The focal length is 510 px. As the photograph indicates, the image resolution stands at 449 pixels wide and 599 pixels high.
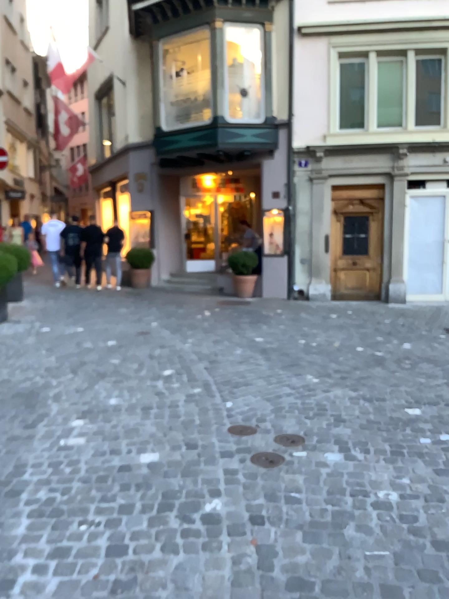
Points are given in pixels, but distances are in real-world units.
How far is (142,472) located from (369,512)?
120 cm

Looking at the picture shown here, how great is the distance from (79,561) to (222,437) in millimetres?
1357

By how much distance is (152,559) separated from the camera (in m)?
2.04

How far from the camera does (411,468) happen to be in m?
2.76

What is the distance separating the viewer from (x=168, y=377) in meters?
4.71

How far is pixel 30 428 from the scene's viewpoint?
346 centimetres

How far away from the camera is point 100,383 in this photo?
4.51 m

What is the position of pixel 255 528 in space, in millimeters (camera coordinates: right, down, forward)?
(138, 1039, 2234)

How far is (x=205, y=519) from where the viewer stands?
2.31m

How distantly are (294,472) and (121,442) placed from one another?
44.2 inches

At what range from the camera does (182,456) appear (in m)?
2.98

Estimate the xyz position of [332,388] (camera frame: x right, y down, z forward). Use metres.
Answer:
(0.91, 0.80, 4.25)

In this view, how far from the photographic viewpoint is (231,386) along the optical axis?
14.5ft

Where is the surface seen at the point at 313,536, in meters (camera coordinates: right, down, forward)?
(0.39, 1.04, 2.17)

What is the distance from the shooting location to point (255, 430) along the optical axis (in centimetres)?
337

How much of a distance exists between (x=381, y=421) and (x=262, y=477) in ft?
3.82
